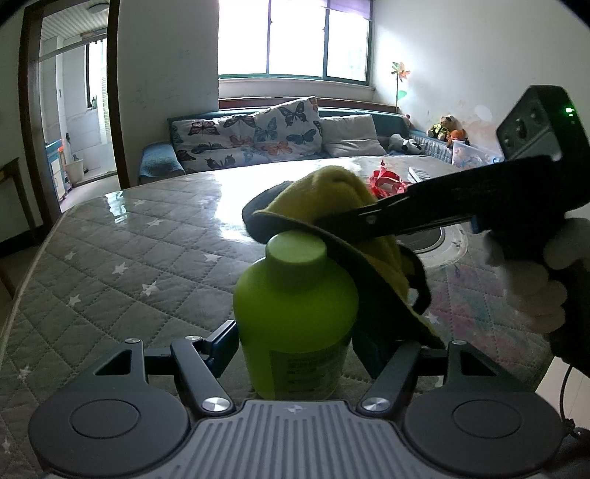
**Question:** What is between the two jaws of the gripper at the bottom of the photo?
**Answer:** A lime-green bottle is between the jaws.

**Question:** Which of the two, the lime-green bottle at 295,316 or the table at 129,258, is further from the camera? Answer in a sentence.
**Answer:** Ranking the lime-green bottle at 295,316 and the table at 129,258 by depth, the farther comes out as the table.

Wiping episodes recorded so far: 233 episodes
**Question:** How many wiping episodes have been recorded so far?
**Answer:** So far, 233 episodes have been recorded.

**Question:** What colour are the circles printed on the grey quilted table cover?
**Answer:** They're pale stars, not circles.

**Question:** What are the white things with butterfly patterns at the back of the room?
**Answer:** They are cushions on the sofa.

